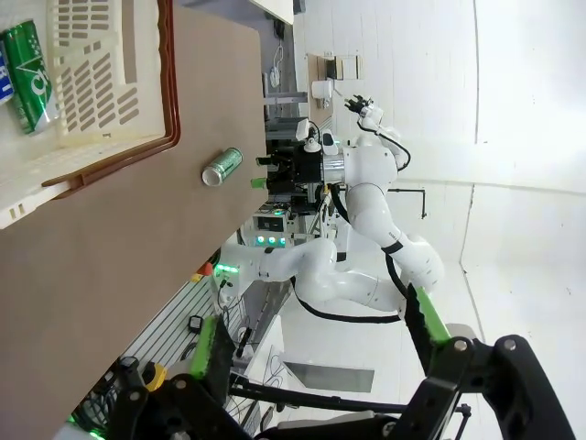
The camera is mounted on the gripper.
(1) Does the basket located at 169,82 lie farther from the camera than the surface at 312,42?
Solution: no
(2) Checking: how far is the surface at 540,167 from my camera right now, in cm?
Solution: 380.2 centimeters
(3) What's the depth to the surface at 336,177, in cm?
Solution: 75.5 centimeters
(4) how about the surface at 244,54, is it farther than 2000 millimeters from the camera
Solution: no
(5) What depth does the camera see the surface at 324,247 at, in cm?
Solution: 103.6 centimeters
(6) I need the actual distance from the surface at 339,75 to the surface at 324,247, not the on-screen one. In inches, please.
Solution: 93.4 inches
